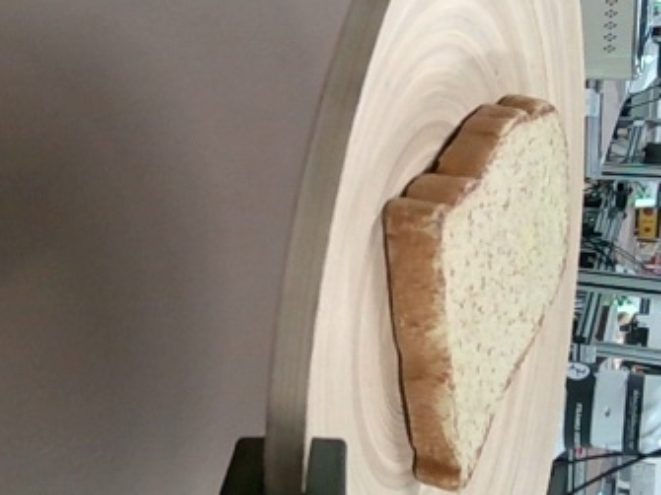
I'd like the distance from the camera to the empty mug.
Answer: I'd need a view that shows the empty mug, and this one doesn't.
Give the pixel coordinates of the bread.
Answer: column 488, row 275
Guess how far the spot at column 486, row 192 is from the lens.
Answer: It's roughly 24.0 centimetres from the lens.
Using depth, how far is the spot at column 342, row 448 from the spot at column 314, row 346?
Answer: Around 2.6 centimetres.
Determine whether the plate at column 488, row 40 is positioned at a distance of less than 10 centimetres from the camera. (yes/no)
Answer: No.
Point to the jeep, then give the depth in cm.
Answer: I can't spot any jeep.
